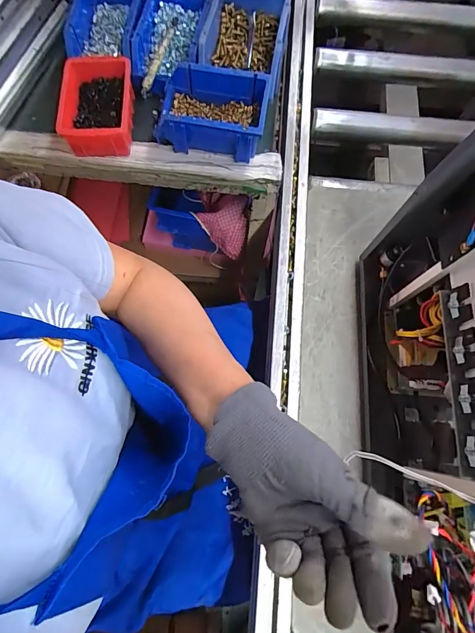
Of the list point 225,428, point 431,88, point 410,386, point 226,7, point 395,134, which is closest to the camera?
point 225,428

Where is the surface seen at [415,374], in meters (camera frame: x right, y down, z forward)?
(0.224, 0.073, 0.462)

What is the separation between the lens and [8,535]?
7.10 inches

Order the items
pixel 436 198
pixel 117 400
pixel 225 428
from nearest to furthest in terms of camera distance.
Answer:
pixel 225 428
pixel 117 400
pixel 436 198

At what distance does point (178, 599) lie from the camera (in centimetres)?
51.8

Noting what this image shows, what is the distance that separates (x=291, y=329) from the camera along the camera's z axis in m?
0.513

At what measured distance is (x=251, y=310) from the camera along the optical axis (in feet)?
2.101

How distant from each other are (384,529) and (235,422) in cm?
10.6

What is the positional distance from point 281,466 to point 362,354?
318 mm

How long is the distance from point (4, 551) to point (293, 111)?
68.5 centimetres

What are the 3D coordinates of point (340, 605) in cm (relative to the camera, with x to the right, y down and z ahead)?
(5.6, 15.7, 20.0)

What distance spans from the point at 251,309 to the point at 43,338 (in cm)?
44.3

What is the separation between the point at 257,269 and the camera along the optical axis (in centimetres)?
87.5

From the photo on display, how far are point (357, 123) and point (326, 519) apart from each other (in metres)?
0.657

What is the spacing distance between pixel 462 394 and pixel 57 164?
0.616 m

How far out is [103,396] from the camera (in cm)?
27.5

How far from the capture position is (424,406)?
0.482 metres

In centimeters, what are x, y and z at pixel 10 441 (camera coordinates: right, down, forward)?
(-11.7, 6.4, 18.6)

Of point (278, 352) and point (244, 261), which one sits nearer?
point (278, 352)

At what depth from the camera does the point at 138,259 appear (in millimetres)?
374

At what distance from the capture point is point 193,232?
2.557 feet

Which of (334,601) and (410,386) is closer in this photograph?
(334,601)
